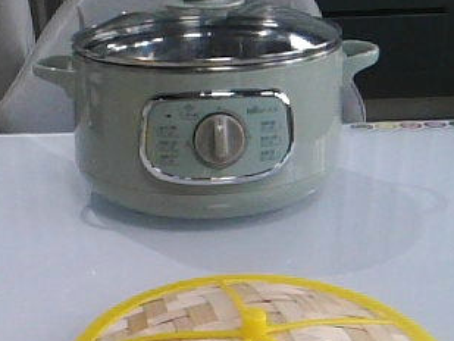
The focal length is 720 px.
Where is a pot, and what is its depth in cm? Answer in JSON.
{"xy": [206, 96], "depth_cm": 54.8}
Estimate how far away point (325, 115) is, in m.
0.598
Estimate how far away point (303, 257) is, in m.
0.562
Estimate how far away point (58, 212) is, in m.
0.660
